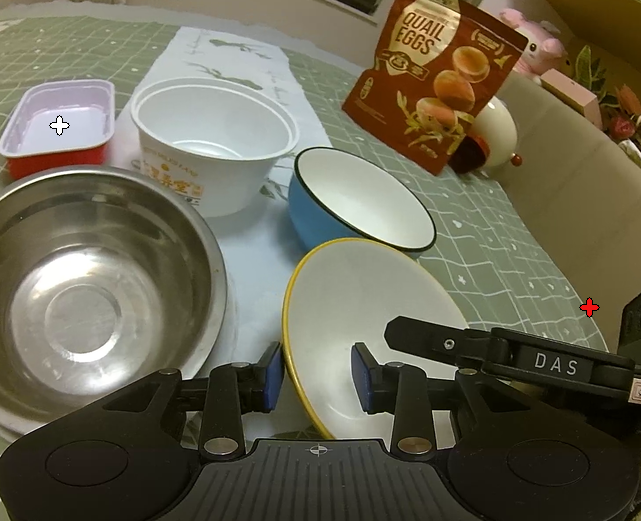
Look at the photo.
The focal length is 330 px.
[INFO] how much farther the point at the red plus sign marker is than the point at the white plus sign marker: 25.7 centimetres
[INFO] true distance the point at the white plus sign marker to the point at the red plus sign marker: 92.0 centimetres
